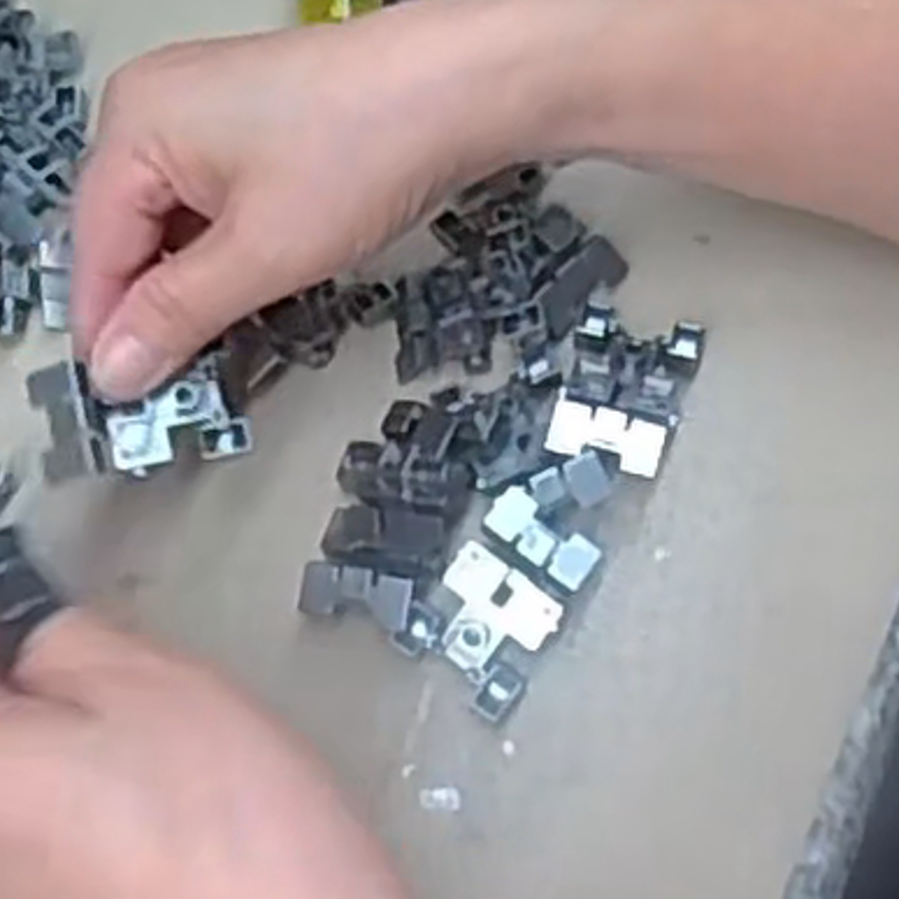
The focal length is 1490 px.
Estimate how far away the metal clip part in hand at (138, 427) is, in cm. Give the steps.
Edges: (47, 430), (246, 419)
Actual size ≈ 4.7 cm
Size in the image = √((246 − 47)² + (430 − 419)²) = 199 px
Depth = focal length × actual size / size in the image = 1490 × 4.7 / 199 = 35.2 cm
